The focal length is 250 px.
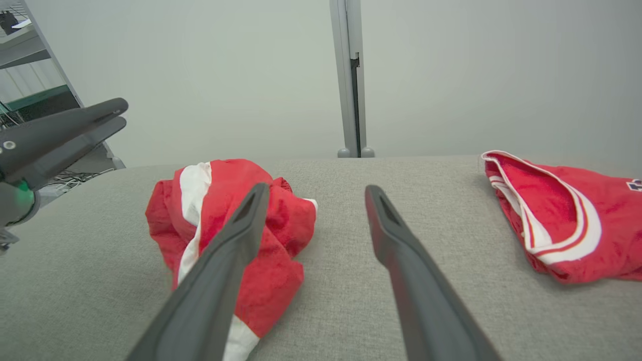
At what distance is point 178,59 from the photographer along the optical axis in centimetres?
71.7

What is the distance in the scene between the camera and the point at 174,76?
2.466 feet

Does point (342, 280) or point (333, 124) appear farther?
point (333, 124)

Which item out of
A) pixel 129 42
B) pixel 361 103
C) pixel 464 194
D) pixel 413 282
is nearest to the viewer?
pixel 413 282

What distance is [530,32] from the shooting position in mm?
491

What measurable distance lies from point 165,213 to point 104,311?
0.117m

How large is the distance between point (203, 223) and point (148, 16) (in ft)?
2.579

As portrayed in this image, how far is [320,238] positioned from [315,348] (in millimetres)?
109

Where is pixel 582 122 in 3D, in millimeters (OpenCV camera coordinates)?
(620, -130, 552)

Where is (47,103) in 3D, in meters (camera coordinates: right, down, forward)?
(-1.865, -0.508, 1.590)

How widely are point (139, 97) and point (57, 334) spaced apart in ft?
2.691

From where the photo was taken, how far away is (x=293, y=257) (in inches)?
9.71

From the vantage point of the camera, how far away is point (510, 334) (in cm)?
17.3

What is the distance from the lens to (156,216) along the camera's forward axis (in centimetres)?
25.1

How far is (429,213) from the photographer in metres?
0.286

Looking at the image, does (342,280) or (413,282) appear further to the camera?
(342,280)

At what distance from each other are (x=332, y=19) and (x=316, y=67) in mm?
115

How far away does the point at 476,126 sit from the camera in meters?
0.621

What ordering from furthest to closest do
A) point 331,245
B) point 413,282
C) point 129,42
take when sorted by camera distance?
point 129,42
point 331,245
point 413,282

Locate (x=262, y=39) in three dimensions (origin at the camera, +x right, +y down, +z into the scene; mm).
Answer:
(-149, -357, 631)

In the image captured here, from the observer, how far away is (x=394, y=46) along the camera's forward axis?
0.571m

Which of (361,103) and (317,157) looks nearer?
(361,103)

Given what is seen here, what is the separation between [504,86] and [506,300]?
554mm
